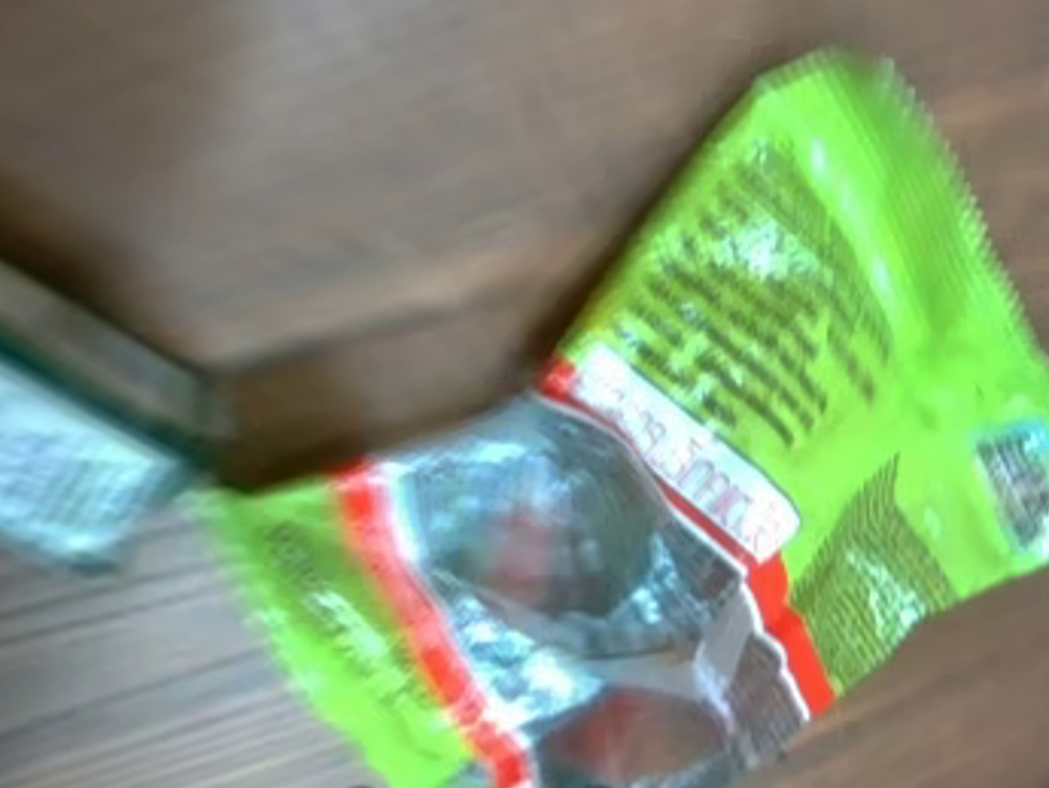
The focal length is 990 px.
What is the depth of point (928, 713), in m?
0.293
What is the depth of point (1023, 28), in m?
0.189
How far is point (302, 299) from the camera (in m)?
0.176
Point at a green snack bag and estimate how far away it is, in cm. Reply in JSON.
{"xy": [591, 585], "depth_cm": 19.4}
